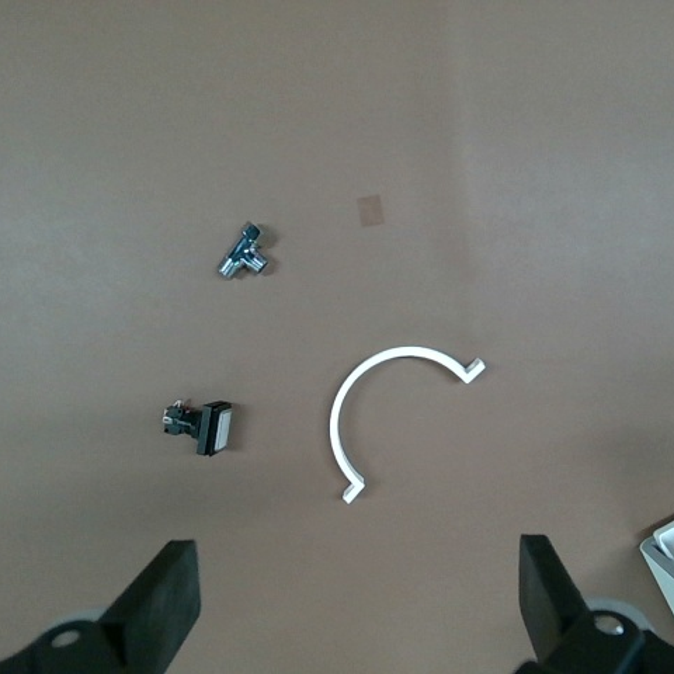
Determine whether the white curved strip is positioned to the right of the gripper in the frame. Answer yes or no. Yes.
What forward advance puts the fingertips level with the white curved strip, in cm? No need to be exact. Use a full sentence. Looking down the gripper's axis, the fingertips are behind the white curved strip by 39 centimetres.
